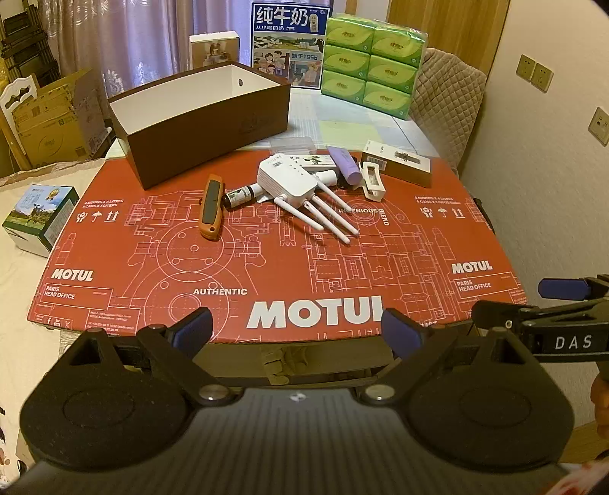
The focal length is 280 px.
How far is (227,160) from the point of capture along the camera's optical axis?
527 mm

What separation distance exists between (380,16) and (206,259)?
37.90 inches

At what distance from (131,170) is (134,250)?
0.725 ft

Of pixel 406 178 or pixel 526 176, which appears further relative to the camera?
pixel 526 176

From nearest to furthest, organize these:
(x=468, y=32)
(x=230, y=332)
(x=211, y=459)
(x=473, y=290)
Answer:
(x=211, y=459), (x=230, y=332), (x=473, y=290), (x=468, y=32)

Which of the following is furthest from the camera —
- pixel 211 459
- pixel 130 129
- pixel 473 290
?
pixel 130 129

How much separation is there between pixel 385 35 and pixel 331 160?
409 millimetres

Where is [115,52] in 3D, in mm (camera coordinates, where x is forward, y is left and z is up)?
(1202, 1142, 1179)

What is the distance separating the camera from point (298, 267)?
1.230 ft

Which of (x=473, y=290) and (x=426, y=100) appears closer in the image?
(x=473, y=290)

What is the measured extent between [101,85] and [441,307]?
2130 millimetres

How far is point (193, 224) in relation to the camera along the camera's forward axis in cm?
41.2

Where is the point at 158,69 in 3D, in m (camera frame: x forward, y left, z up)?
(1.388, 0.873, 1.078)

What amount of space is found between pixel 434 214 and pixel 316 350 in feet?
1.404

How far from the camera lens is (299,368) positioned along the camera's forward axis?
25.06 inches

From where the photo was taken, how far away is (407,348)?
0.102 metres

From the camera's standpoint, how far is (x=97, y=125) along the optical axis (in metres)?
1.091

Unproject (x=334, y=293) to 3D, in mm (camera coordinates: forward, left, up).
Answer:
(352, -47, -67)

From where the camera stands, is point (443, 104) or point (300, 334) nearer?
point (300, 334)

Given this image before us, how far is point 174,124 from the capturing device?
41.1 centimetres

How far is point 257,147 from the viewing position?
0.558 meters

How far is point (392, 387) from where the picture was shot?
61 mm

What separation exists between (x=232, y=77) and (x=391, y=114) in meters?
0.449
